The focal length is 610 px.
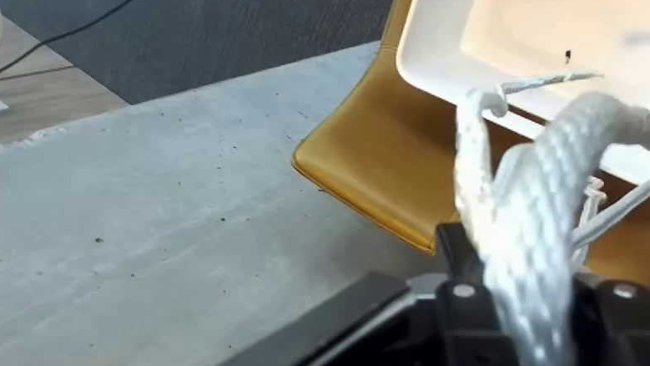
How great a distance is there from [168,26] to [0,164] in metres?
1.37

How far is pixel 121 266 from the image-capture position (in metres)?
0.60

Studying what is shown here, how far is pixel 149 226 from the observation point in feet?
2.19

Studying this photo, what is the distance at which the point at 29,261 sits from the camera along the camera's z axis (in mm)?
578

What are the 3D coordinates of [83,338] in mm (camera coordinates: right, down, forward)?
(-201, 130, 525)

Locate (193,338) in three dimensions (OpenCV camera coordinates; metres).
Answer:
(-0.117, 0.140, 0.556)

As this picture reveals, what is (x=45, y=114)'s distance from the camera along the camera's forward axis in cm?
195.3

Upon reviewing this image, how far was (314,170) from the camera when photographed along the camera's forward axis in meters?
0.61

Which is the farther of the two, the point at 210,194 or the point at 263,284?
the point at 210,194

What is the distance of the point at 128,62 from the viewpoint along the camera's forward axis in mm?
2094

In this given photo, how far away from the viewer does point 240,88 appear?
1.02 meters

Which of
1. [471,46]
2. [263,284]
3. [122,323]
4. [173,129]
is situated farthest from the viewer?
[173,129]

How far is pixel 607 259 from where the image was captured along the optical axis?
55.1cm

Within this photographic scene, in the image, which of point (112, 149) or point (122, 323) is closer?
point (122, 323)

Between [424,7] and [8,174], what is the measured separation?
0.47m

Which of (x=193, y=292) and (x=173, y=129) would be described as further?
(x=173, y=129)

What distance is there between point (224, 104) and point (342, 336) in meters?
0.87

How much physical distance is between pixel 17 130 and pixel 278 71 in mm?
1074

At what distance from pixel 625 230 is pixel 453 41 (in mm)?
291

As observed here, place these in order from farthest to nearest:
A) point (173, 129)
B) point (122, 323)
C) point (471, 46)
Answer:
1. point (173, 129)
2. point (471, 46)
3. point (122, 323)

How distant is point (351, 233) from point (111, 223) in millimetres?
276

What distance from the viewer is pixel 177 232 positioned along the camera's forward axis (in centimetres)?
67.1

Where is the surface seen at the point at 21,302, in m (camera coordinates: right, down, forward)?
(-0.257, 0.102, 0.539)
